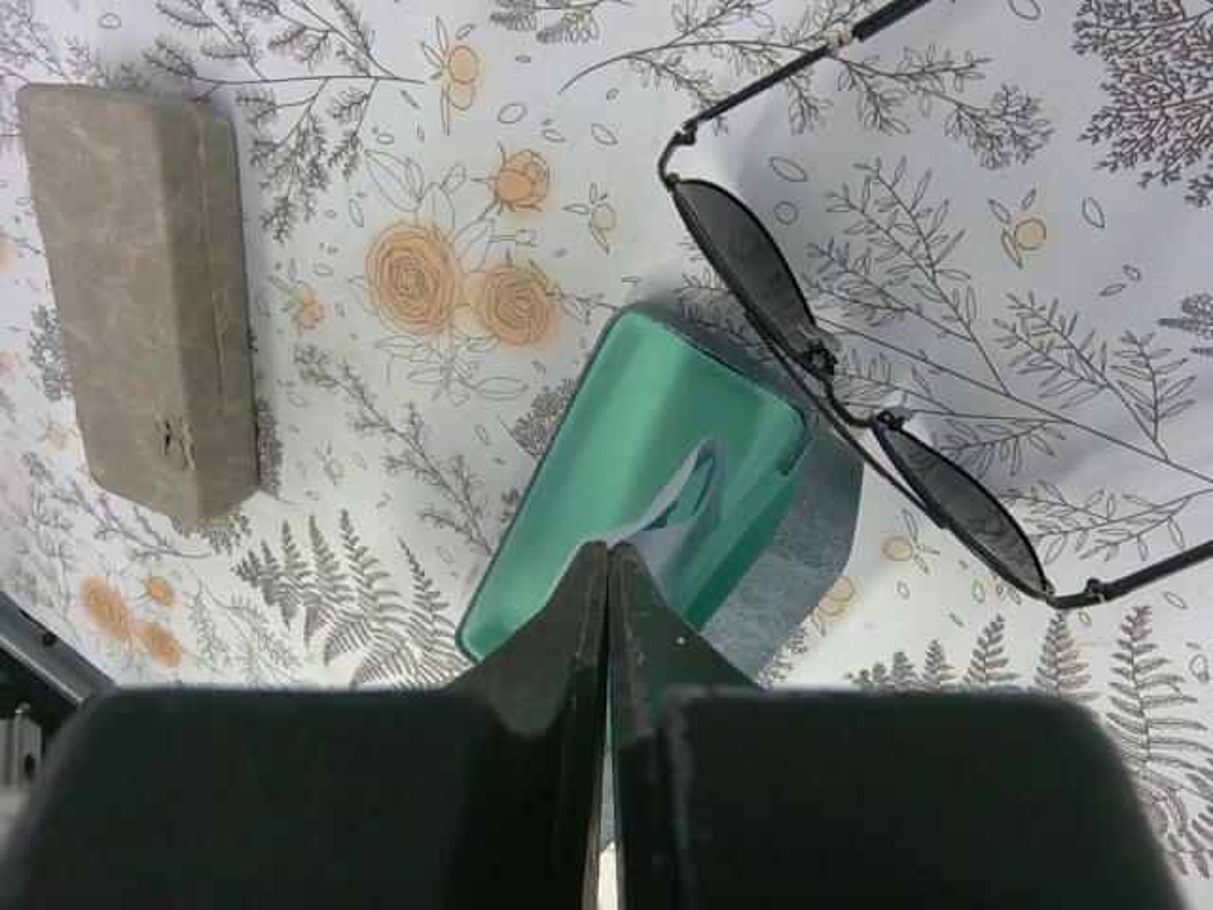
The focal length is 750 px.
the closed beige case near x=143, y=294 physical width (m) = 0.07
longest side of the closed beige case near x=143, y=294 (m) = 0.16
estimated depth of the open teal case near x=626, y=465 (m) = 0.25
d(the open teal case near x=626, y=465, the closed beige case near x=143, y=294) (m) = 0.19
